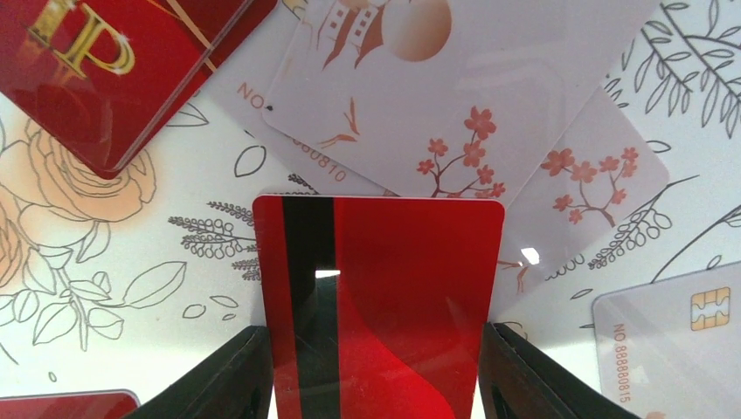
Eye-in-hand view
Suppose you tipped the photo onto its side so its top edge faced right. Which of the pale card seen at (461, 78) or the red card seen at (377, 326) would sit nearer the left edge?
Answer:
the red card
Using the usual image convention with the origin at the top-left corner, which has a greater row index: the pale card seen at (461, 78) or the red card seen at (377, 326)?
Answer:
the red card
